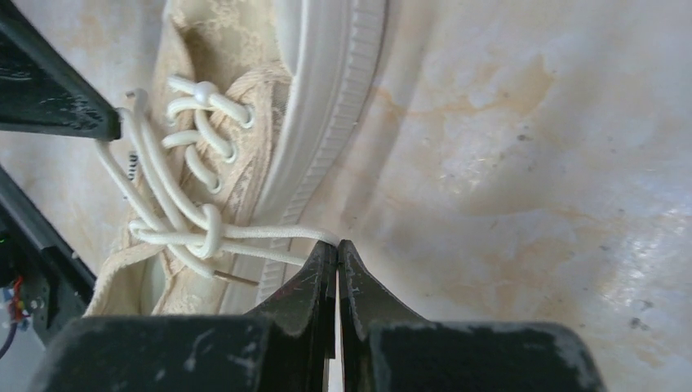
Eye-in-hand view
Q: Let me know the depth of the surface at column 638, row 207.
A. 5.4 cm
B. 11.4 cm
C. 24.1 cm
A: B. 11.4 cm
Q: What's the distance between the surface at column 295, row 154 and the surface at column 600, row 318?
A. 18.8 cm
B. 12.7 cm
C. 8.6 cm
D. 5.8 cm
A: B. 12.7 cm
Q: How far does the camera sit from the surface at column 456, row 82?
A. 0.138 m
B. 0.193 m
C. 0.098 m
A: A. 0.138 m
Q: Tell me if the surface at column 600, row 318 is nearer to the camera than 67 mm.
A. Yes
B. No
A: B. No
